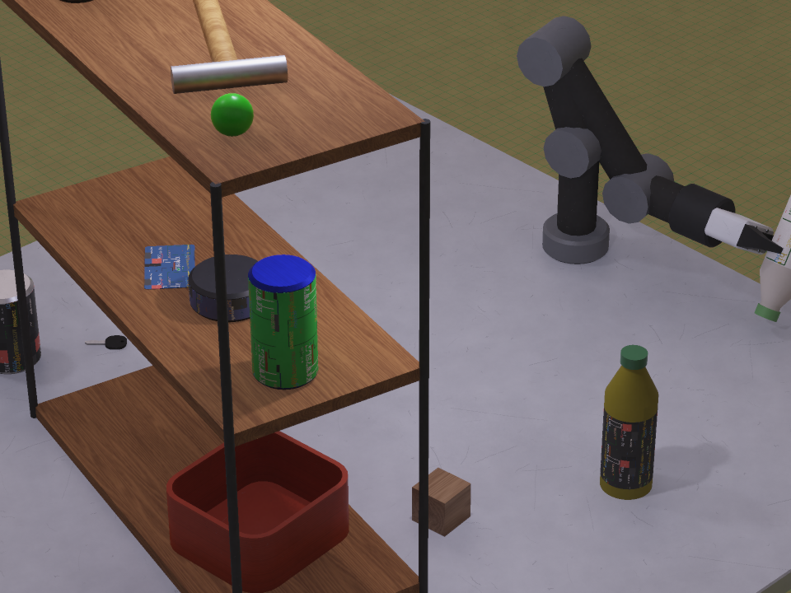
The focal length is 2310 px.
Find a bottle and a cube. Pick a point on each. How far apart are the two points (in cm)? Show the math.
Bottle: pixel (629, 428), depth ≈ 257.0 cm
Cube: pixel (444, 501), depth ≈ 254.7 cm
Offset across the image ≈ 22.1 cm
Depth offset = 257.0 − 254.7 = 2.3 cm
Total distance = √(offset across the image² + depth offset²) = √(22.1² + 2.3²) = 22.2 cm
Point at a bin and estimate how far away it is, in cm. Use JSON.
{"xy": [272, 510], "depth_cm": 258.1}
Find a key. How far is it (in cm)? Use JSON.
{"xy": [110, 343], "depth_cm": 288.7}
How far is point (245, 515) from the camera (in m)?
2.573
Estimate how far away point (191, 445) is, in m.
2.687
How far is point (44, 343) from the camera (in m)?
2.894
